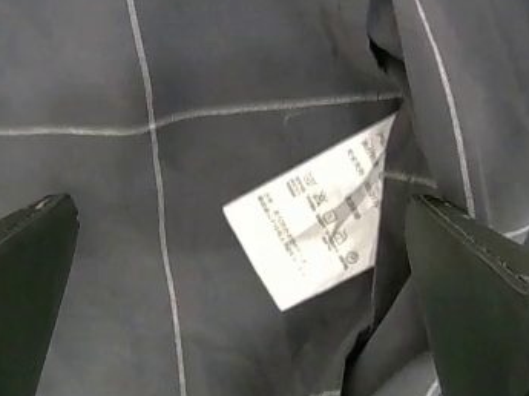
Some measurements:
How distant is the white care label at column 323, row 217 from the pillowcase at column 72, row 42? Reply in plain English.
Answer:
Looks like 8.8 cm.
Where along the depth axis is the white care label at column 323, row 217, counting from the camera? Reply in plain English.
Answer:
I'd estimate 17.8 cm.
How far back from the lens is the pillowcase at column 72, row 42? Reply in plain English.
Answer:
That's 16.7 cm.
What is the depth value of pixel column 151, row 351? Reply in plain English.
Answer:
Estimated at 19.5 cm.
